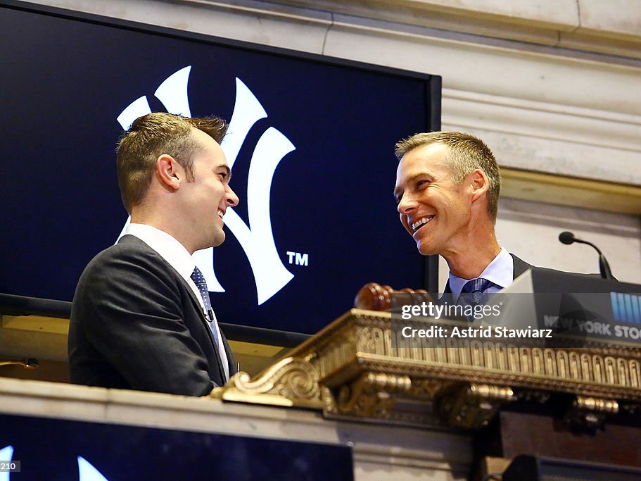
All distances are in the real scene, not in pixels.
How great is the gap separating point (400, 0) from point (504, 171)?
3.09 ft

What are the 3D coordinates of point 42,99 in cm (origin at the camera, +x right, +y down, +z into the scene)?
(-105, -53, 449)

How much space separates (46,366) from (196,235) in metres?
1.82

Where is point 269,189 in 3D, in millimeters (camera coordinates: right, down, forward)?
(-207, -207, 4863)

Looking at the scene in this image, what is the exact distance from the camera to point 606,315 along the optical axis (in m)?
2.03

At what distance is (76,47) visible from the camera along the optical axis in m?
4.63

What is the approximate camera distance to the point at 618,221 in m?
6.00

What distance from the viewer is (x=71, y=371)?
2598mm

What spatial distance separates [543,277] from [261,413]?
1.80ft

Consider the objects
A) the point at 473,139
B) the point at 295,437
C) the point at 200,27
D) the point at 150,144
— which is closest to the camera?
the point at 295,437

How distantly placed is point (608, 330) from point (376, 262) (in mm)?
2901

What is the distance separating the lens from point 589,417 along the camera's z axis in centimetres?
191

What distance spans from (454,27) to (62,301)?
2.52 metres

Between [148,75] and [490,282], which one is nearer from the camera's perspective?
[490,282]

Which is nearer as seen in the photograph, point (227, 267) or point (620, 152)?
point (227, 267)

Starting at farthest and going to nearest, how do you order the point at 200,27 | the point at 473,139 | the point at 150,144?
1. the point at 200,27
2. the point at 473,139
3. the point at 150,144

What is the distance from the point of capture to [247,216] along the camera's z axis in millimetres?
4781

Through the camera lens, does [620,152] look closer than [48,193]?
No

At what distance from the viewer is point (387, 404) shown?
1.88 metres

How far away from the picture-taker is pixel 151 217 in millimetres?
3104

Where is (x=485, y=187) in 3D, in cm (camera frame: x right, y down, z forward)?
(57, -18, 406)

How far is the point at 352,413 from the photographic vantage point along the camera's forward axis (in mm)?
1900

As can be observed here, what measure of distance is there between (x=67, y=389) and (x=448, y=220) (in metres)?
2.30
